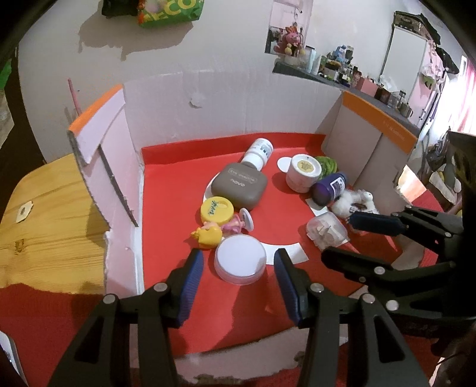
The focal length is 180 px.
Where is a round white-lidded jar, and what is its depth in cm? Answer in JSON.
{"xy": [240, 255], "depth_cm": 13.0}
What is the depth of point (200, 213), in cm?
15.6
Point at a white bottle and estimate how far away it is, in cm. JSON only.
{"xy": [256, 156], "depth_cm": 19.4}
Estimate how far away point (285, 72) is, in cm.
88.8
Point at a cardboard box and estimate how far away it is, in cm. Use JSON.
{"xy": [136, 126], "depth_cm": 15.8}
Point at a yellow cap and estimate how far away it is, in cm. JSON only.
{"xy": [217, 208], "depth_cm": 15.7}
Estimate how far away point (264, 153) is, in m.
0.200
